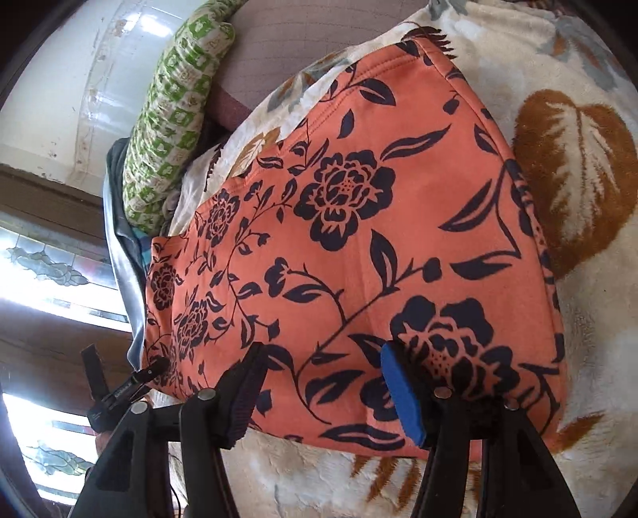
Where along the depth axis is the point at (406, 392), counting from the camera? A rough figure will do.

3 inches.

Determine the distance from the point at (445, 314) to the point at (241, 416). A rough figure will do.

4 inches.

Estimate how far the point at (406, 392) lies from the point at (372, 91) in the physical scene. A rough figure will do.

7 inches.

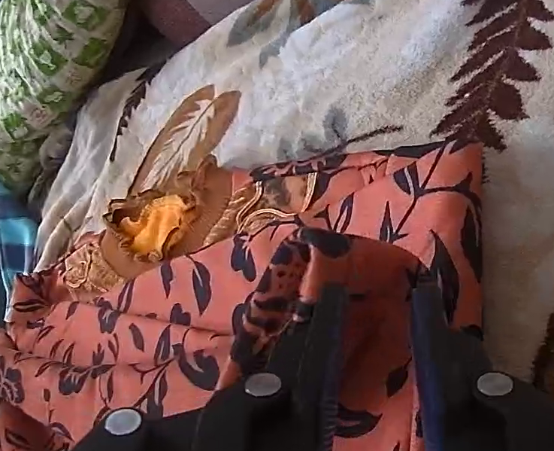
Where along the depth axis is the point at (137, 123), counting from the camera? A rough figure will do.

19 inches.

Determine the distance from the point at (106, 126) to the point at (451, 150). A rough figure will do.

17 inches.

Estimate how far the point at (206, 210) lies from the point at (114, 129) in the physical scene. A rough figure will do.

10 inches.

